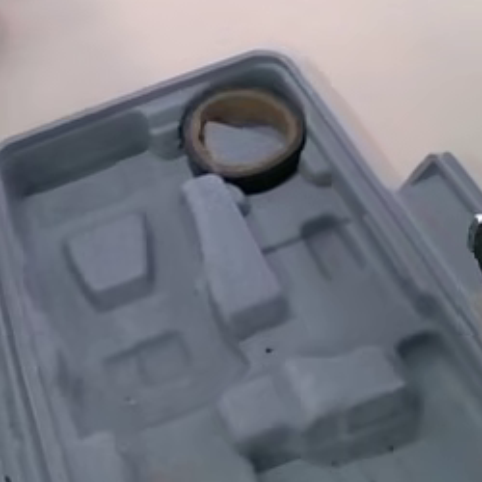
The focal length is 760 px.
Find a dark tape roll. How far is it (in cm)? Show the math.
Location: (230, 105)
Edge pixels: (186, 114), (300, 157)
Apparent span = √((300 − 186)² + (157 − 114)²) = 122 px
Real span ≈ 4.4 cm
Depth = focal length × real span ÷ apparent span = 760 × 4.4 ÷ 122 = 27.4 cm
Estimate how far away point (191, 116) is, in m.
0.269
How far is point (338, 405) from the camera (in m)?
0.195
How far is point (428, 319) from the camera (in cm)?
20.7
